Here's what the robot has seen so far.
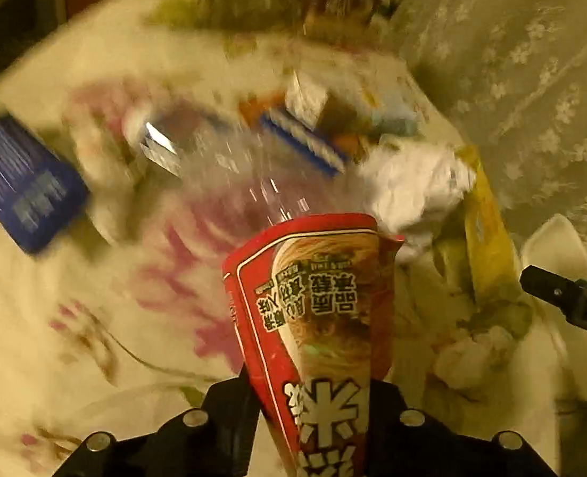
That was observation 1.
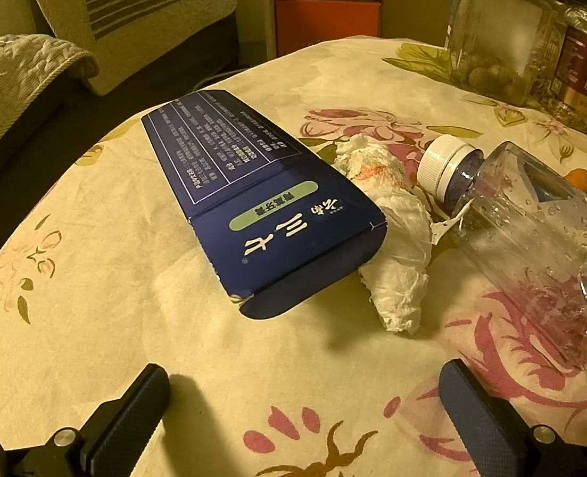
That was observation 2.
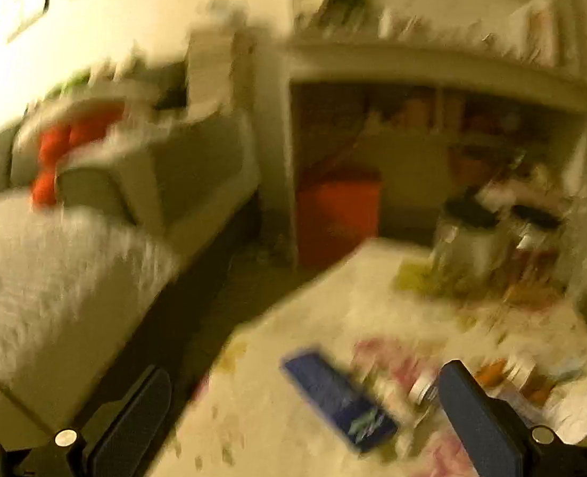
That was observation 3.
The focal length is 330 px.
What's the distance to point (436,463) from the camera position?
Close to 25.1 cm.
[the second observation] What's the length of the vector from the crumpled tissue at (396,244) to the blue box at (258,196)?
That's roughly 5.0 cm.
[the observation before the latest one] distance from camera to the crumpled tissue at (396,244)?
Close to 10.9 cm.
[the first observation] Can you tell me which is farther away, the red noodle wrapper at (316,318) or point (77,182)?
Point (77,182).
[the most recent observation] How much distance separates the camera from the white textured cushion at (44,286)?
About 35.6 cm.
